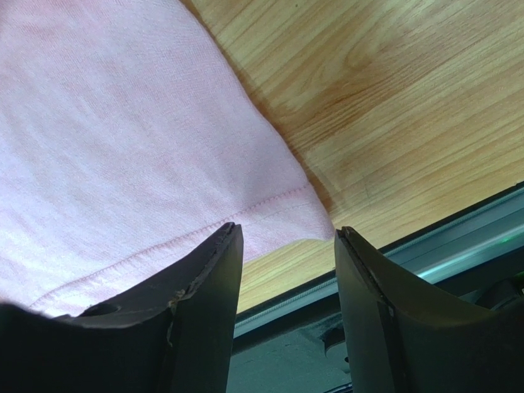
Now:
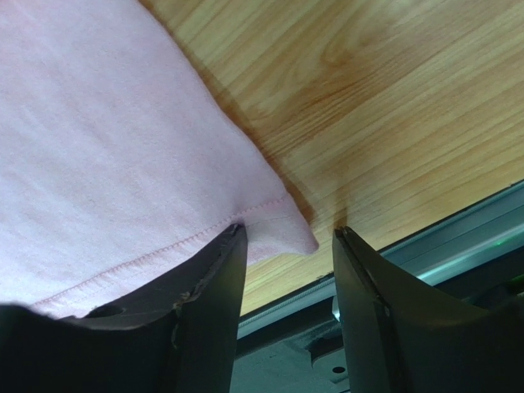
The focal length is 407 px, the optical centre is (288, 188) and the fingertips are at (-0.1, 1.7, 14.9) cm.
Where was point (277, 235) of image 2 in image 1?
[298, 222]
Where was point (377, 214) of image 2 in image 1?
[391, 207]
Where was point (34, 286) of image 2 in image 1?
[74, 264]
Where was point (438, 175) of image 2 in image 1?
[448, 172]
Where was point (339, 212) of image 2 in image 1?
[356, 204]
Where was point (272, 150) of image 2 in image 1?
[297, 144]
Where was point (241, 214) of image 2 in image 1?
[265, 203]
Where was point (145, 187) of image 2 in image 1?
[180, 173]
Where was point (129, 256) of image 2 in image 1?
[162, 239]
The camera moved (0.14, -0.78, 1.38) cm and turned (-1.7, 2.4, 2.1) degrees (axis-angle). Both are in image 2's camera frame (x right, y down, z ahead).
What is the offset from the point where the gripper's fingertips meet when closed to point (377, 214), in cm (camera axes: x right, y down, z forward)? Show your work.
In image 1: (391, 207)
Lens distortion: small
Without the rotation = (391, 207) rotated by (1.7, -2.4, -2.1) degrees = (373, 191)
Shift in y = 191 - 214 = -23 px
Pixels from centre = 191 - 188 = 3 px
Depth = (focal length × move down - pixels from centre × move ahead) / shift = (407 × (-0.78) - 3 × 1.38) / (-23) = (-317.46 - 4.14) / (-23) = -321.6 / (-23) = 14.0 cm
Right of the camera = (x - centre x) × depth / focal length = (377 - 288) × 14.0 / 407 = 3.1 cm
Down from the camera = (y - centre y) × depth / focal length = (214 - 188) × 14.0 / 407 = 0.9 cm
Offset = (right, down, depth) - fingertips = (3.1, 0.9, 14.0) - (-0.1, 1.7, 14.9) = (3.2, -0.8, -0.9) cm
Is that point where the fingertips would close? maybe
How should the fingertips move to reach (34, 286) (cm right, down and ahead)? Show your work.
In image 1: (74, 264)
Lens distortion: small
Without the rotation = (74, 264) rotated by (1.7, -2.4, -2.1) degrees = (56, 261)
Shift in y = 261 - 286 = -25 px
Pixels from centre = 261 - 188 = 73 px
Depth = (focal length × move down - pixels from centre × move ahead) / shift = (407 × (-0.78) - 73 × 1.38) / (-25) = (-317.46 - 100.74) / (-25) = -418.2 / (-25) = 16.7 cm
Right of the camera ≈ -10.6 cm
Down from the camera ≈ 4.1 cm
Offset = (right, down, depth) - fingertips = (-10.6, 4.1, 16.7) - (-0.1, 1.7, 14.9) = (-10.5, 2.4, 1.8) cm
Is that point where the fingertips would close? no
